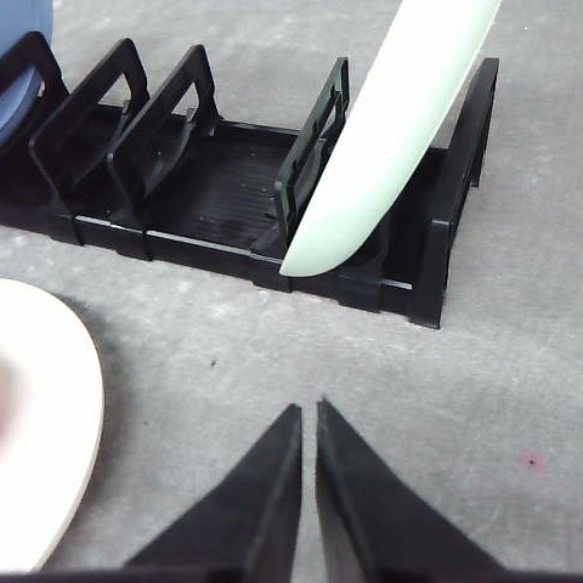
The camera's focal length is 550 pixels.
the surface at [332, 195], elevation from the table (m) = 0.118
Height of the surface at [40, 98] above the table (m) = 0.032
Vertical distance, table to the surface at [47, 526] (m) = 0.016
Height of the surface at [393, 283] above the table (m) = 0.022
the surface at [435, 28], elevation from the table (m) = 0.160
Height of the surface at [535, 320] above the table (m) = 0.000
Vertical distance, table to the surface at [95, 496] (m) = 0.000
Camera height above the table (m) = 0.248
